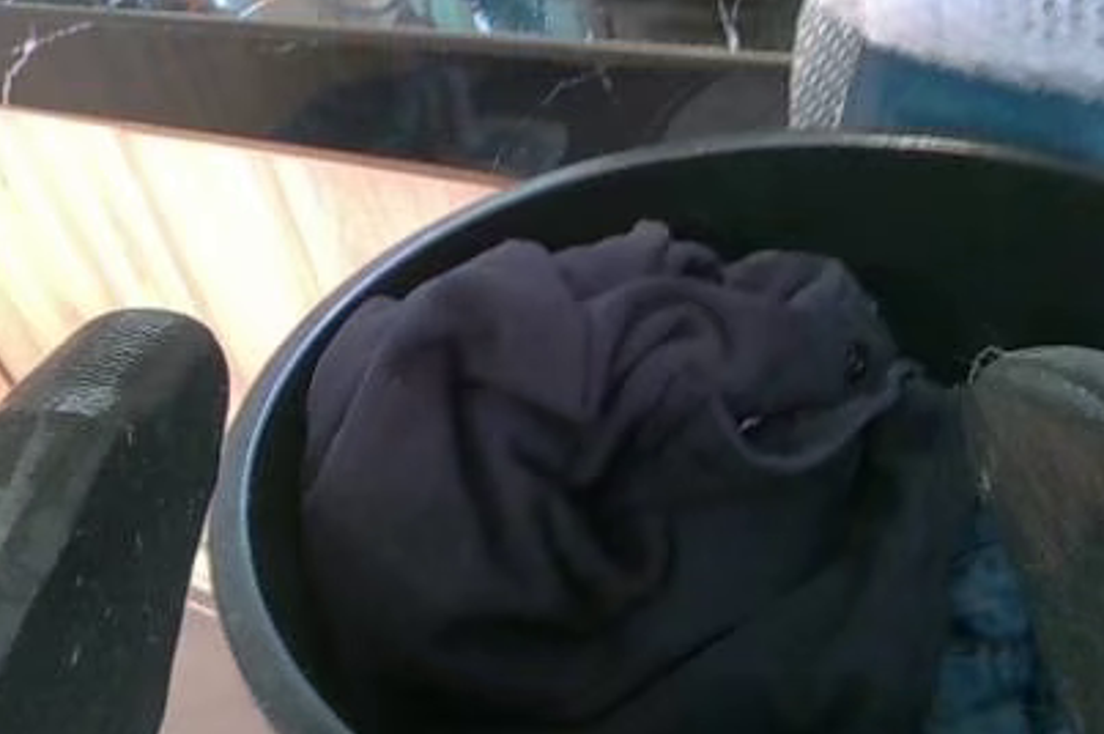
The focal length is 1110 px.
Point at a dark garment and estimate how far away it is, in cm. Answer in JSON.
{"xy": [642, 497], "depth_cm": 28.3}
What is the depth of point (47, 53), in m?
0.85
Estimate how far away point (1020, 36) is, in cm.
32.8
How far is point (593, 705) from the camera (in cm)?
27.2
